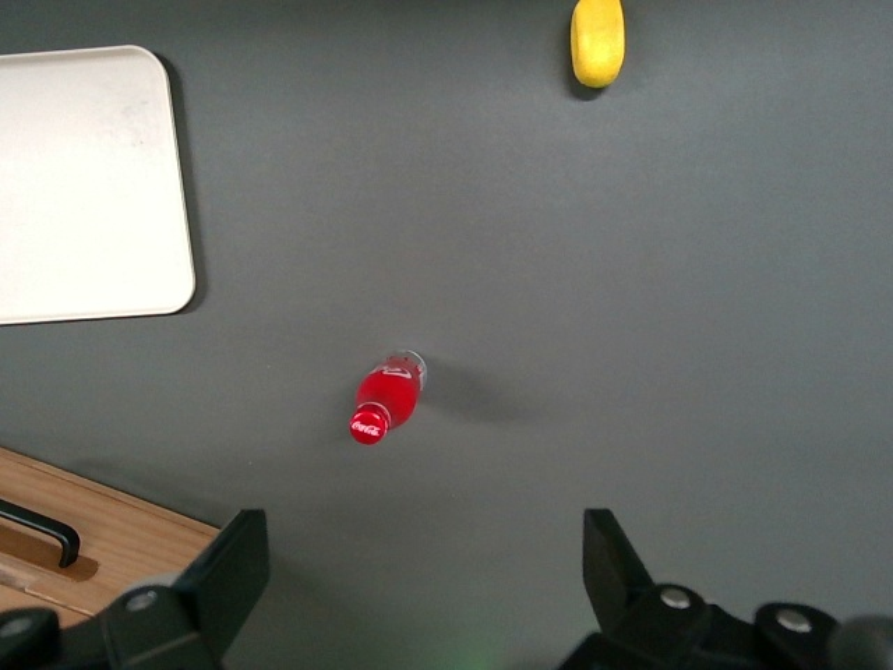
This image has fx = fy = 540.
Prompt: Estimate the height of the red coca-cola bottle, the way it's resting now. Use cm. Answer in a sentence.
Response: It's 18.9 cm tall.

